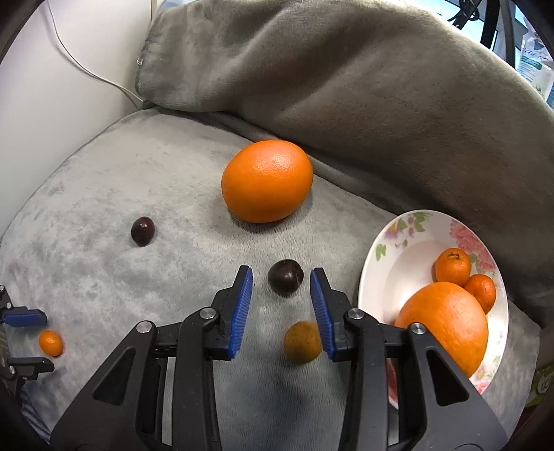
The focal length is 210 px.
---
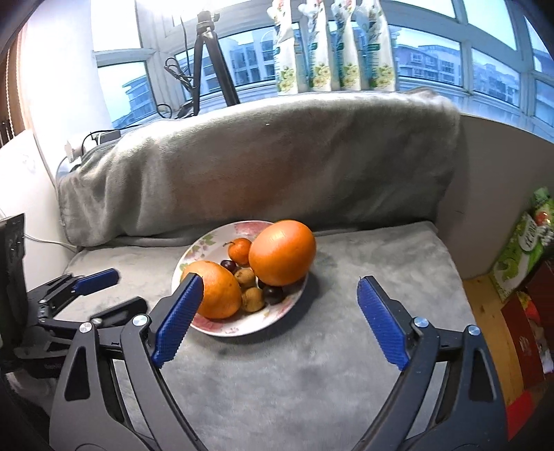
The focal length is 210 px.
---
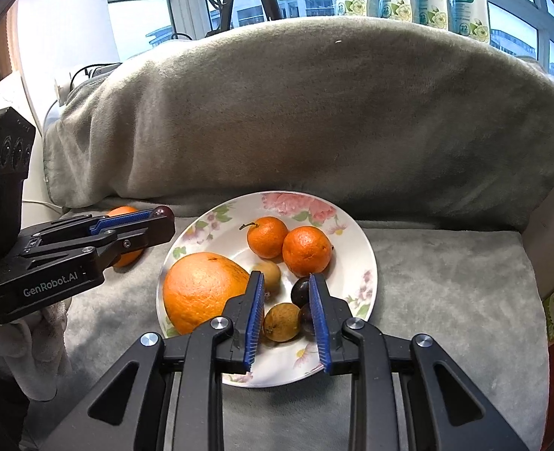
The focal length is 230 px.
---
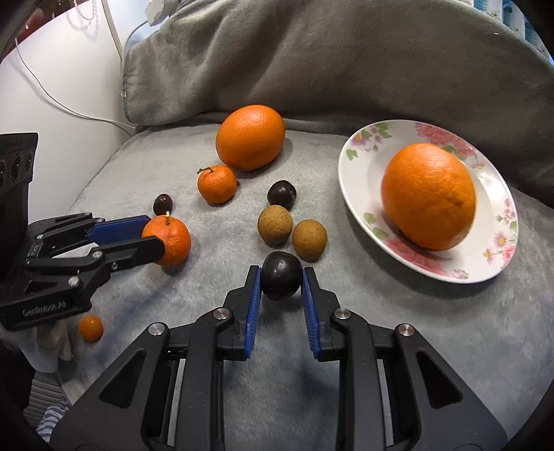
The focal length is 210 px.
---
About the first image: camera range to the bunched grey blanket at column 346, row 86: 14.7 cm
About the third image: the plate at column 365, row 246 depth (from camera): 16.8 cm
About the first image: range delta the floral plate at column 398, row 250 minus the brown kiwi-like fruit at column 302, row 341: 4.1 cm
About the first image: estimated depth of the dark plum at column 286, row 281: 13.4 cm
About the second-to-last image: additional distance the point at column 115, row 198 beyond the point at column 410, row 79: 19.9 cm
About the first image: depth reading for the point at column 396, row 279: 14.3 cm
